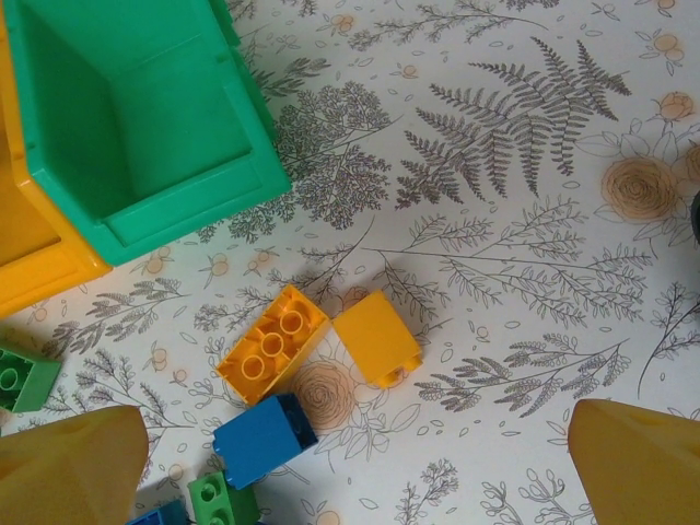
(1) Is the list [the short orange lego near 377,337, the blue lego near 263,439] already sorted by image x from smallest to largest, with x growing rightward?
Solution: no
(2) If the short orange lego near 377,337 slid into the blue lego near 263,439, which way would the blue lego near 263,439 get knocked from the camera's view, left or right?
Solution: left
